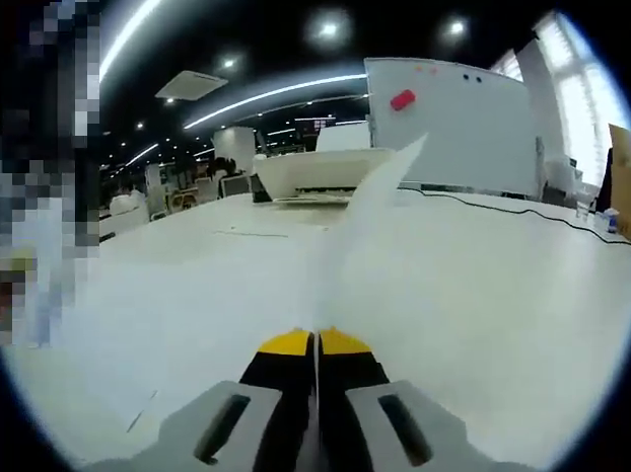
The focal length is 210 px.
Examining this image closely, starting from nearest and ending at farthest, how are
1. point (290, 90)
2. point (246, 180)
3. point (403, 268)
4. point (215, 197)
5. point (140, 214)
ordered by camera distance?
point (403, 268) → point (140, 214) → point (246, 180) → point (215, 197) → point (290, 90)

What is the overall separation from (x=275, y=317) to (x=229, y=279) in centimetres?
9.2

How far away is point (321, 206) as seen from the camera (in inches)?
22.52

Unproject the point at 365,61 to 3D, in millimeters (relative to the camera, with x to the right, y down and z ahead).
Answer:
(227, -781, 696)

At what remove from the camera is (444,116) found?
2.235 ft

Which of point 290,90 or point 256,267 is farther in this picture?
point 290,90

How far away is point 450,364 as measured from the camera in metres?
0.09

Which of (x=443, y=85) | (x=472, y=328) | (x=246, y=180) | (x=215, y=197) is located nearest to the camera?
(x=472, y=328)

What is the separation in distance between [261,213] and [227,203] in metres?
0.36

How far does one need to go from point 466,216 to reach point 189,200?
4582 millimetres

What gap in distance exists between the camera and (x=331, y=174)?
0.60 m

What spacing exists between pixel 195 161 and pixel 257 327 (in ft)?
18.49

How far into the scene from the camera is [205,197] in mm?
3619

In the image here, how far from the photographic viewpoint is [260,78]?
2.94m

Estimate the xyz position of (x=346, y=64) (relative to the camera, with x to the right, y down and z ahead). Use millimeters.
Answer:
(543, -2964, 2773)

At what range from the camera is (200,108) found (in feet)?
11.61

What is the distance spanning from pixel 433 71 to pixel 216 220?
1.04 metres

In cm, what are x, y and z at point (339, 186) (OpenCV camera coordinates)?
(7.2, -14.9, 63.2)

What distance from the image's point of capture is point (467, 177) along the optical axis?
0.74 m

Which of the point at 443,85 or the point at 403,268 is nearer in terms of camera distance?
the point at 403,268

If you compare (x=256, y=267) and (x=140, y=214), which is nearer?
(x=256, y=267)

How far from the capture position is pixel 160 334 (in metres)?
0.13

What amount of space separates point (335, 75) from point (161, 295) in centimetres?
430.3
